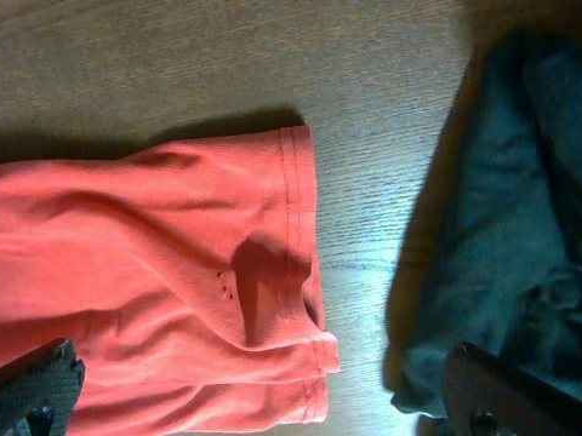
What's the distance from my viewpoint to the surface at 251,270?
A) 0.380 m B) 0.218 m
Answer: B)
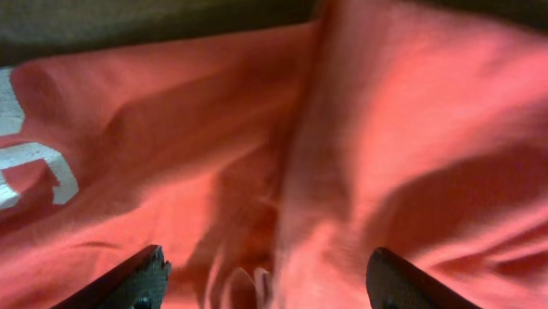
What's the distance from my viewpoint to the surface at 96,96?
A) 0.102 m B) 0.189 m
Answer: A)
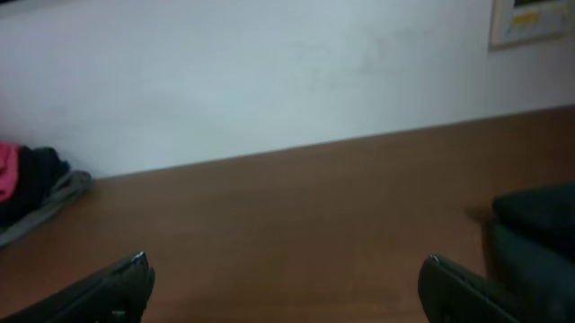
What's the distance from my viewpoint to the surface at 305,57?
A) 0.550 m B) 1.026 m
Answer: A)
